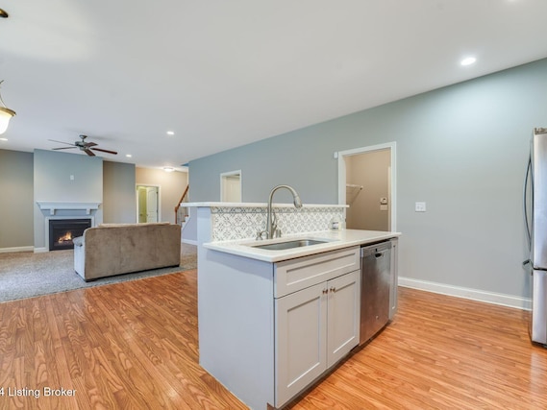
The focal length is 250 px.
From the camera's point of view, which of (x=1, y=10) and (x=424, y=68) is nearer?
(x=1, y=10)

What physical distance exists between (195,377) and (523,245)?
3450 mm

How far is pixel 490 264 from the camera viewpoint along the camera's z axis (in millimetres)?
2877

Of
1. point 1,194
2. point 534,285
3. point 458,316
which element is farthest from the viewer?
point 1,194

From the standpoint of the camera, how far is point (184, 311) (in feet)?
9.10

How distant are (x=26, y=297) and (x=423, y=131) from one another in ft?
18.2

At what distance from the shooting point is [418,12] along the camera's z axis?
1961mm

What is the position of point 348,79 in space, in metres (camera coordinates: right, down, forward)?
(0.90, -1.51, 2.99)

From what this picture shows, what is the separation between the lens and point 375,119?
12.5 ft

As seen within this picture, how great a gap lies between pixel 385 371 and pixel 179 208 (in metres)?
8.97

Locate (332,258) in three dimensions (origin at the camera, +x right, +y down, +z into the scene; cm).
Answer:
(39, 36, 166)

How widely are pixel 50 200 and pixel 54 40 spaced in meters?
5.81

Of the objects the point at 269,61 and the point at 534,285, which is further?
the point at 269,61

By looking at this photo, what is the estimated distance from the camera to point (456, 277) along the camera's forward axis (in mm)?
3103

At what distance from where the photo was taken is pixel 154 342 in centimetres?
213

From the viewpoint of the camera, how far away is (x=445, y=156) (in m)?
3.18

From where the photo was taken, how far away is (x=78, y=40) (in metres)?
2.29

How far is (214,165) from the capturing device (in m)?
7.15

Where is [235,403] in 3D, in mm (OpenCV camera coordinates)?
(-223, 1153, 1462)

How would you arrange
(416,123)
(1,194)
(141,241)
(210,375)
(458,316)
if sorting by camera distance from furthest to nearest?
(1,194), (141,241), (416,123), (458,316), (210,375)

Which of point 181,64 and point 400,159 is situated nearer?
point 181,64

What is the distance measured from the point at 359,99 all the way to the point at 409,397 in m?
3.38

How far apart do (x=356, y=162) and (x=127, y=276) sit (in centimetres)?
472
